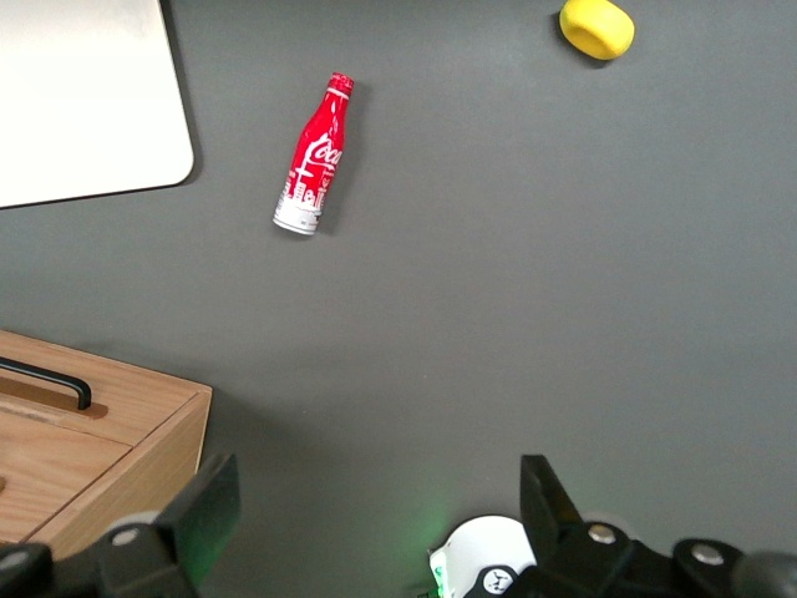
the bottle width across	5.0 cm
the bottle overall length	18.7 cm
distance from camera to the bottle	55.0 cm
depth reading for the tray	58.1 cm
